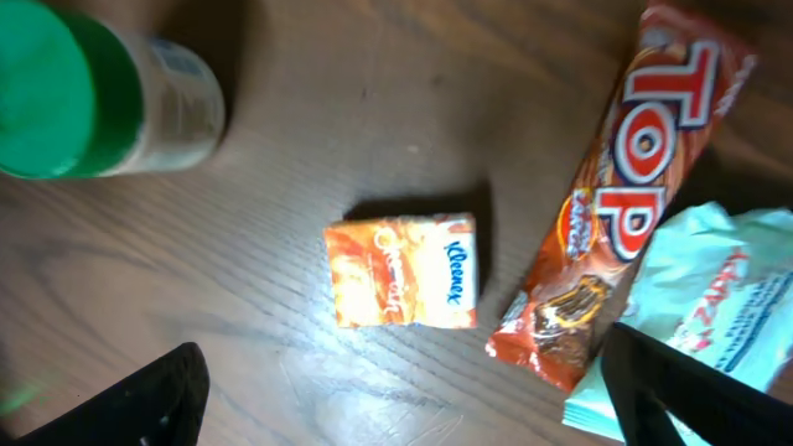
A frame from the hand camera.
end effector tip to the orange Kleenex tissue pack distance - 93 millimeters
